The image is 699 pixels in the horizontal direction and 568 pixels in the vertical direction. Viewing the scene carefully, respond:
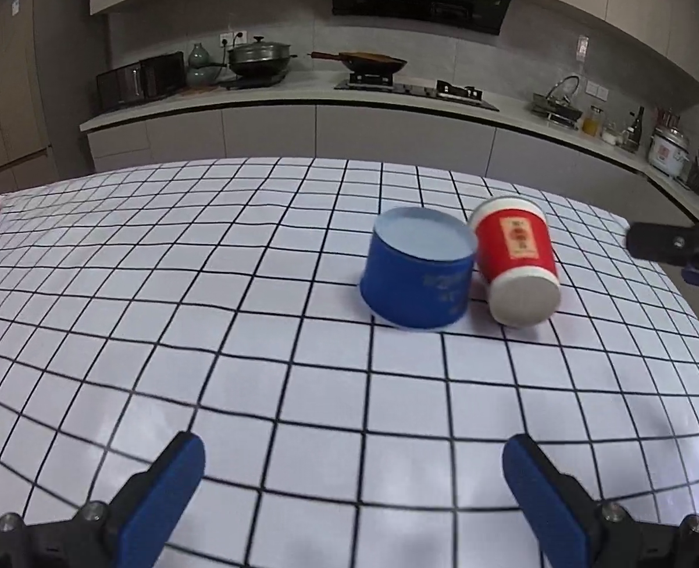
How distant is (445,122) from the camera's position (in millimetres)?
1350

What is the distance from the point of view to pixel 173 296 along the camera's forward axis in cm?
23.8

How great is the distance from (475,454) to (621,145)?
2.158 metres

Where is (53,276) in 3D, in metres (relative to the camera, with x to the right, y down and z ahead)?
(-0.287, -0.020, 0.259)

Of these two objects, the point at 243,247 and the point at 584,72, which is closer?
the point at 243,247

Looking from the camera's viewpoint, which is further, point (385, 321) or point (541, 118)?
point (541, 118)

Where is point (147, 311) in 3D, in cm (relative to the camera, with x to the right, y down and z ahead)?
(-14.4, 1.5, 22.6)

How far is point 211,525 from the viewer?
0.399 feet

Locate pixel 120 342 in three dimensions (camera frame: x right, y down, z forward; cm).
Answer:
(-15.5, 3.4, 20.2)

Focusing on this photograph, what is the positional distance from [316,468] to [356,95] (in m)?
1.481

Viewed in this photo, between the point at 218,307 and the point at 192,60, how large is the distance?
2004mm

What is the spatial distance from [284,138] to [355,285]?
1400 mm

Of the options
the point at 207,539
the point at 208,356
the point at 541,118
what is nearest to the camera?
the point at 207,539

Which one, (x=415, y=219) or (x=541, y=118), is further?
(x=541, y=118)

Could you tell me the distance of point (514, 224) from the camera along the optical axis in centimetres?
22.5

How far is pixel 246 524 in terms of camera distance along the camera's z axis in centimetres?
12.4

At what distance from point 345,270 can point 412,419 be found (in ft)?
0.424

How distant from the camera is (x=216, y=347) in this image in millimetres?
204

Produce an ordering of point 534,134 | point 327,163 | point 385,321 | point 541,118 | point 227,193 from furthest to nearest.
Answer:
1. point 541,118
2. point 534,134
3. point 327,163
4. point 227,193
5. point 385,321

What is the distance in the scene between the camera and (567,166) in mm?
1371

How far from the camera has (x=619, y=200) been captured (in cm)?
140.3

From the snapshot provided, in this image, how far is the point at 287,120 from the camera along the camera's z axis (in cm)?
140.8

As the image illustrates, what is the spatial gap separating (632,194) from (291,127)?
168.7 cm
